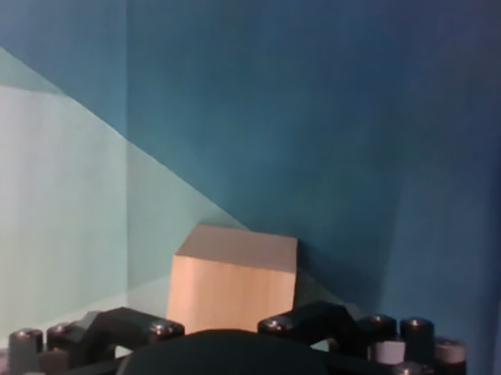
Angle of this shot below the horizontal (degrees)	78
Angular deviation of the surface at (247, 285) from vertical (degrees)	90
